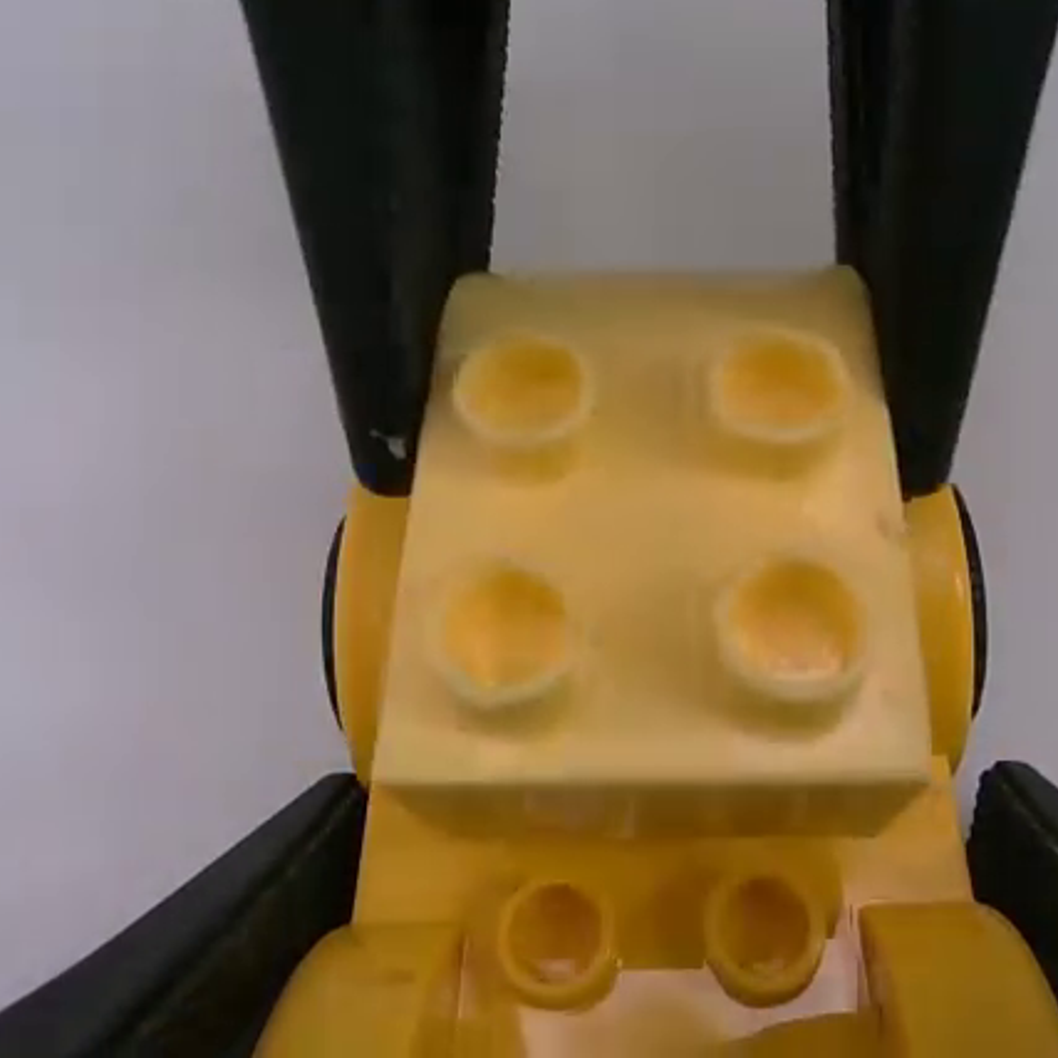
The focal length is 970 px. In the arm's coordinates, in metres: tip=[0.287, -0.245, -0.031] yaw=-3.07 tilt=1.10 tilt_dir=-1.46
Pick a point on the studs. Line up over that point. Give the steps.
Studs: pixel (791, 630)
Going straight down, the gripper lands at: (680, 823)
Offset right in the image ≈ 0.011 m
Offset up in the image ≈ 0.000 m
Image right, in the arm's axes = (cos(yaw), sin(yaw)) = (cos(-3.07), sin(-3.07)) = (-0.997, -0.072)
Image up, in the arm's axes = (-sin(yaw), cos(yaw)) = (0.072, -0.997)
Move = offset right × image right + offset up × image up = 0.011 × (-0.997, -0.072) + 0.000 × (0.072, -0.997) = (-0.011, -0.001) m
Target = tip + move = (0.287, -0.245) + (-0.011, -0.001) = (0.276, -0.246) m
Length of the move = √((-0.011)² + (-0.001)²) = 0.011 m
Lined up to begin with (within 0.02 m)? 0.011 < 0.02, so yes
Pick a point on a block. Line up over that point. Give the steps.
Block: pixel (647, 551)
Going straight down, the gripper lands at: (680, 823)
Offset right in the image ≈ 0.001 m
Offset up in the image ≈ 0.006 m
Image right, in the arm's axes = (cos(yaw), sin(yaw)) = (cos(-3.07), sin(-3.07)) = (-0.997, -0.072)
Image up, in the arm's axes = (-sin(yaw), cos(yaw)) = (0.072, -0.997)
Move = offset right × image right + offset up × image up = 0.001 × (-0.997, -0.072) + 0.006 × (0.072, -0.997) = (-0.001, -0.006) m
Target = tip + move = (0.287, -0.245) + (-0.001, -0.006) = (0.286, -0.251) m
Length of the move = √((-0.001)² + (-0.006)²) = 0.006 m
Lined up to begin with (within 0.02 m)? 0.006 < 0.02, so yes
